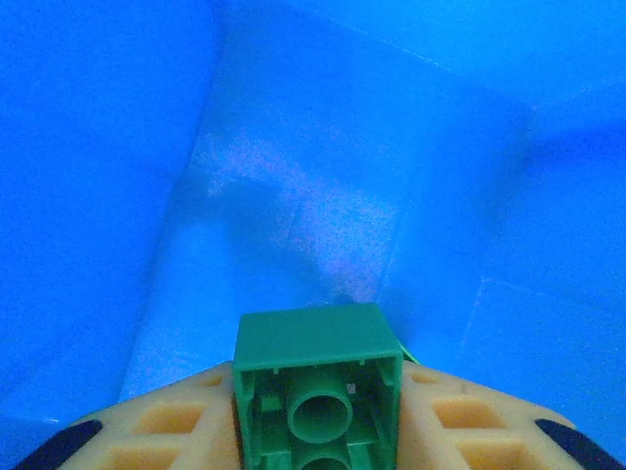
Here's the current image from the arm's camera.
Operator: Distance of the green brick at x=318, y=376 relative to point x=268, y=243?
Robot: 7.5 cm.
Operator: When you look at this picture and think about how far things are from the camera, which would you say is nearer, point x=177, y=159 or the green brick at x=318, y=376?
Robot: The green brick at x=318, y=376.
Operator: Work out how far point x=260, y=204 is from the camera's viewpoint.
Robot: 14.2 cm.
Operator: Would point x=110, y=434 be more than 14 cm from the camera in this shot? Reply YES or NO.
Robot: NO.
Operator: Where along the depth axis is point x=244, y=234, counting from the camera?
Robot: 14.2 cm.
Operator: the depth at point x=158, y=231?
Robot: 13.4 cm.
